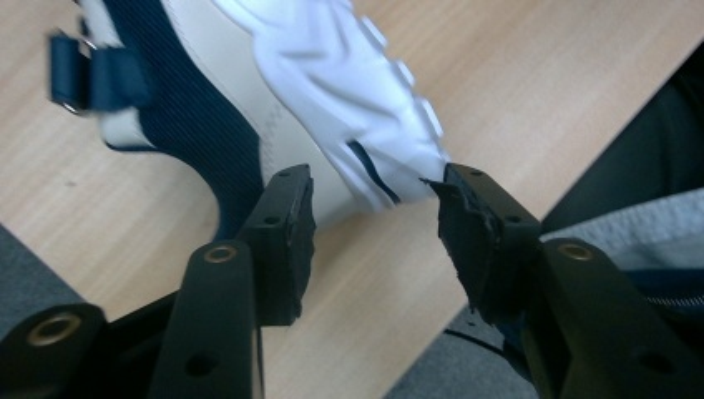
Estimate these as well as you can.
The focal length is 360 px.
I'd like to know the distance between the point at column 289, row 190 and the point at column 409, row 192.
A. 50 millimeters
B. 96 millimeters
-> A
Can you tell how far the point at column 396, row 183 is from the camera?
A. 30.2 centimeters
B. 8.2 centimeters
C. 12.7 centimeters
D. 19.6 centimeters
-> C
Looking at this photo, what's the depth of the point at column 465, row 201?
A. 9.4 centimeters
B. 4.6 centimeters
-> A
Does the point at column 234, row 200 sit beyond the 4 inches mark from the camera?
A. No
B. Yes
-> B
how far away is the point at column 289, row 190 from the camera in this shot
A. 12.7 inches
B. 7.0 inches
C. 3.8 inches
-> C
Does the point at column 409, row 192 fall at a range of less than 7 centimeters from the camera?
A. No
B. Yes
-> A
